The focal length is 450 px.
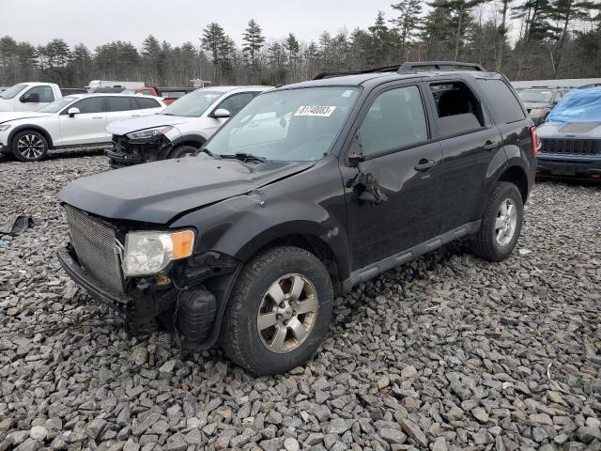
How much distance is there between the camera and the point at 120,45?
75.4 meters

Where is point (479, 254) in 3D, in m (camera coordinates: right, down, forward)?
(1.85, 0.30, 4.63)

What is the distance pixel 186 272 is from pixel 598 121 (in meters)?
8.86

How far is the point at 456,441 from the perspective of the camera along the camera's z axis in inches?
95.4

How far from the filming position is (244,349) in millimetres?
2672

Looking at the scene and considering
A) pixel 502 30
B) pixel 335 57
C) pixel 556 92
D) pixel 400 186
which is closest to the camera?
pixel 400 186

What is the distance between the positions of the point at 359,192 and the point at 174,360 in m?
1.73

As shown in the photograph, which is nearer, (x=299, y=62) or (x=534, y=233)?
(x=534, y=233)

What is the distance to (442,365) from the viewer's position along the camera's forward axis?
10.0 ft

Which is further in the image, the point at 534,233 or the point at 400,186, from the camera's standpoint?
the point at 534,233

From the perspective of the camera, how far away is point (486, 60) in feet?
150

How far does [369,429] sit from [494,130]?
312cm

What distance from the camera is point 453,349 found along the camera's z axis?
3238 mm

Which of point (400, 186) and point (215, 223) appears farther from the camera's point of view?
point (400, 186)

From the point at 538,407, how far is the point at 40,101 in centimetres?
1692

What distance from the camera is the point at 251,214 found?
8.59ft

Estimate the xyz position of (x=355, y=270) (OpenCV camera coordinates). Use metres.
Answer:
(0.40, 0.33, 3.30)

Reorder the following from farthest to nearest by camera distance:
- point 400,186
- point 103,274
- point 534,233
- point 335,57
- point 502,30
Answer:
point 335,57
point 502,30
point 534,233
point 400,186
point 103,274

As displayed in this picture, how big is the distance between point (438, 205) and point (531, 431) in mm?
1875

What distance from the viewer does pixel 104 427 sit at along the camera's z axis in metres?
2.51

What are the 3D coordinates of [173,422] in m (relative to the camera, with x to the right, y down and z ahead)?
(-0.72, 1.12, 2.55)

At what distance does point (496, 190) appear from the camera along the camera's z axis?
4453 millimetres

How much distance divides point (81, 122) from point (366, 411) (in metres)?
11.6
